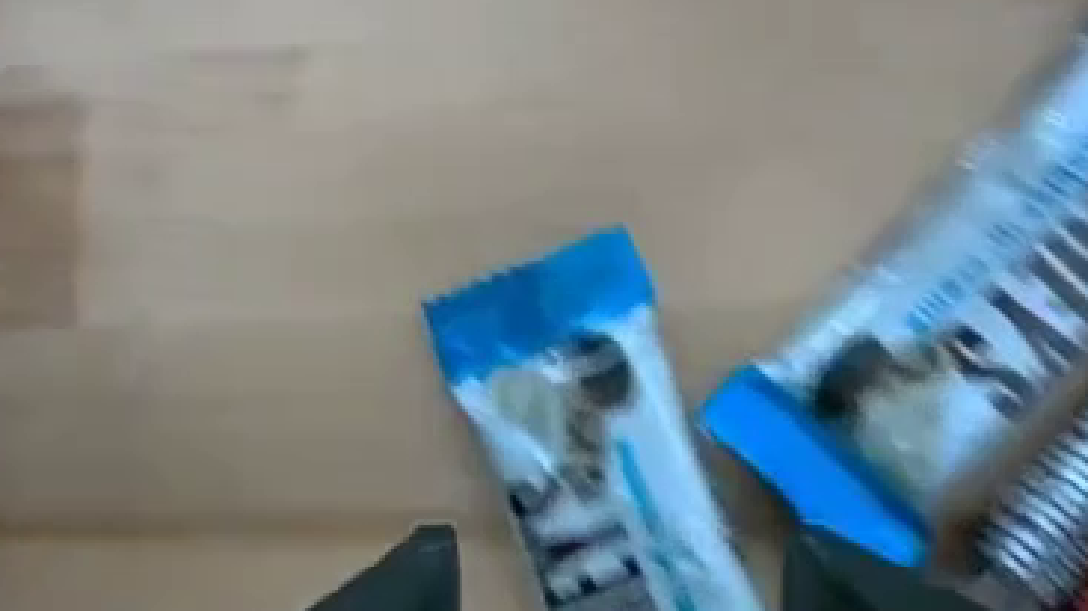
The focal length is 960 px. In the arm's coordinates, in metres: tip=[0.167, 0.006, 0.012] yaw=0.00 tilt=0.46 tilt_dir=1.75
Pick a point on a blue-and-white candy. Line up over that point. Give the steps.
Blue-and-white candy: pixel (573, 419)
Where the gripper would land: (625, 557)
Error right in the picture ≈ -0.006 m
Error up in the picture ≈ 0.018 m
Picture right, in the arm's axes = (cos(yaw), sin(yaw)) = (cos(0.00), sin(0.00)) = (1.000, 0.000)
Picture up, in the arm's axes = (-sin(yaw), cos(yaw)) = (0.000, 1.000)
Move = error right * picture right + error up * picture up = -0.006 * (1.000, 0.000) + 0.018 * (0.000, 1.000) = (-0.006, 0.018) m
New position = tip + move = (0.167, 0.006) + (-0.006, 0.018) = (0.161, 0.024) m
Length of the move = sqrt((-0.006)^2 + 0.018^2) = 0.019 m
Already lined up (within 0.02 m)? 0.019 < 0.02, so yes
